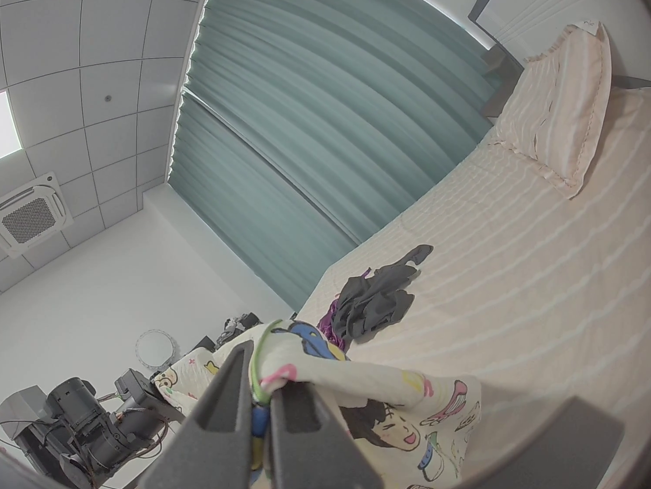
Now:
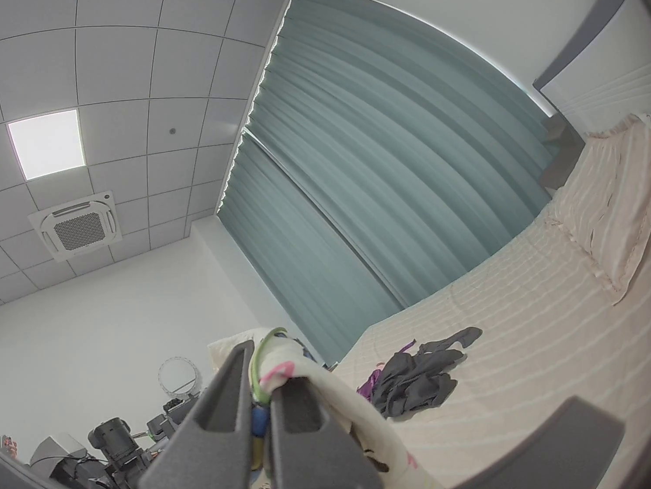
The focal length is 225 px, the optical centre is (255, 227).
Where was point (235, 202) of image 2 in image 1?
[184, 166]
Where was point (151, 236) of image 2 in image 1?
[104, 214]
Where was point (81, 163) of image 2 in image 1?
[18, 147]
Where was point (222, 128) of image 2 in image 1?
[161, 90]
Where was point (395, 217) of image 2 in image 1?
[341, 158]
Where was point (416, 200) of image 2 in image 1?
[359, 139]
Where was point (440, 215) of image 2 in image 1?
[384, 151]
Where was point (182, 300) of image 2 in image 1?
[145, 273]
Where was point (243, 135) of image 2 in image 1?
[183, 95]
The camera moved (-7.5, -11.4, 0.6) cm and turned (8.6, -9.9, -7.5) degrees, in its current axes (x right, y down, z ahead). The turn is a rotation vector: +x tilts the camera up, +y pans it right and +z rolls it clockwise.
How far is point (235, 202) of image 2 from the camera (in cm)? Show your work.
In image 1: (184, 166)
Lens distortion: small
Without the rotation = (184, 166) rotated by (-8.6, 9.9, 7.5) degrees = (232, 197)
Disparity in y = 197 - 202 = -5 px, too small to triangulate
Estimated depth ≈ 326.0 cm
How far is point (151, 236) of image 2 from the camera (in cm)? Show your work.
In image 1: (104, 214)
Lens distortion: too large to triangulate
Estimated depth ≈ 316.7 cm
